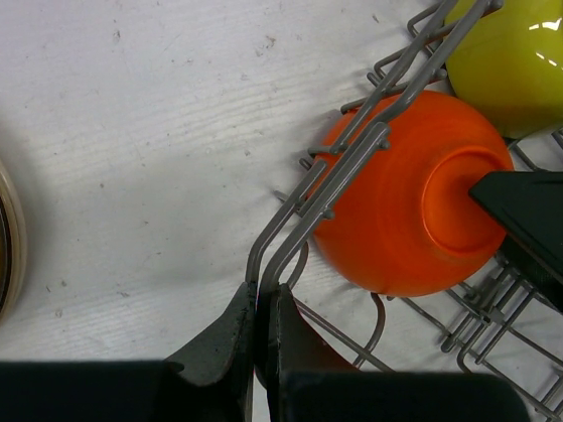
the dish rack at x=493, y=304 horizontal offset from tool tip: Right: 15 cm.
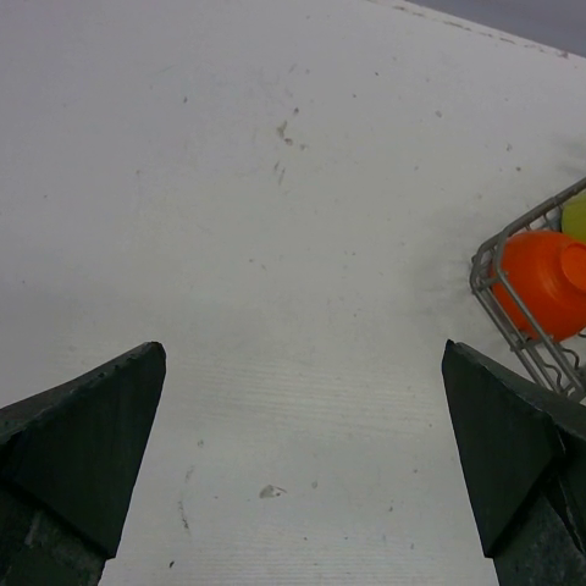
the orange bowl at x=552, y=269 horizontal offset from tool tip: Right: 21 cm.
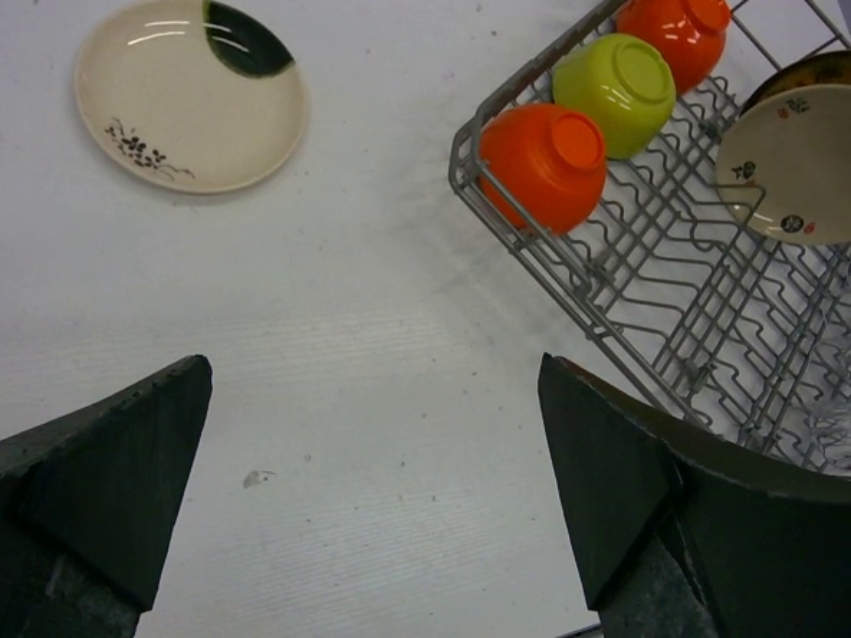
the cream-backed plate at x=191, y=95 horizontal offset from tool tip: Left: 14 cm.
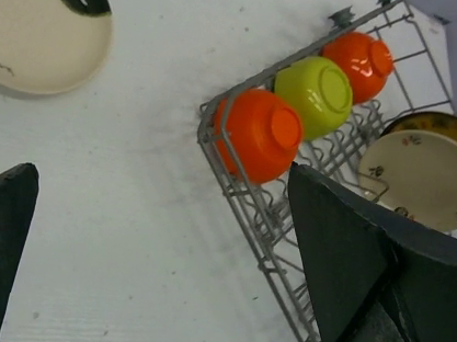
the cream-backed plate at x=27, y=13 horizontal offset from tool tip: Left: 13 cm.
